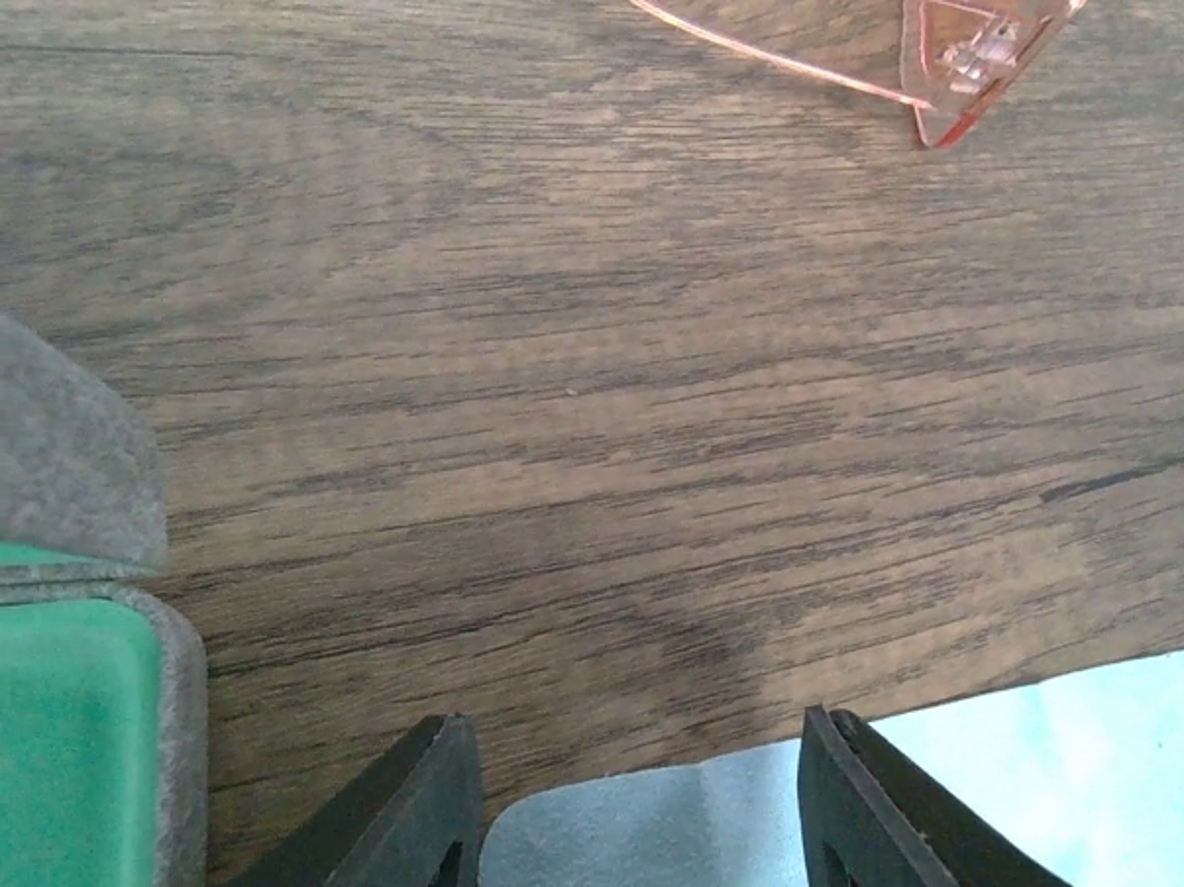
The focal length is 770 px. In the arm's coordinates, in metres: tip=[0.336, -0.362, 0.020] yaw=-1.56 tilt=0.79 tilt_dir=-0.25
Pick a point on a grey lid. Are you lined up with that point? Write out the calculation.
Grey lid: pixel (81, 471)
Spot straight below the gripper: (623, 756)
Error right in the picture ≈ -0.053 m
Error up in the picture ≈ 0.023 m
Picture right, in the arm's axes = (cos(yaw), sin(yaw)) = (cos(-1.56), sin(-1.56)) = (0.011, -1.000)
Picture up, in the arm's axes = (-sin(yaw), cos(yaw)) = (1.000, 0.011)
Move = error right * picture right + error up * picture up = -0.053 * (0.011, -1.000) + 0.023 * (1.000, 0.011) = (0.022, 0.053) m
Target = tip + move = (0.336, -0.362) + (0.022, 0.053) = (0.358, -0.309) m
Length of the move = sqrt(0.022^2 + 0.053^2) = 0.057 m
Lined up (within 0.02 m)? 0.057 >= 0.02, so no
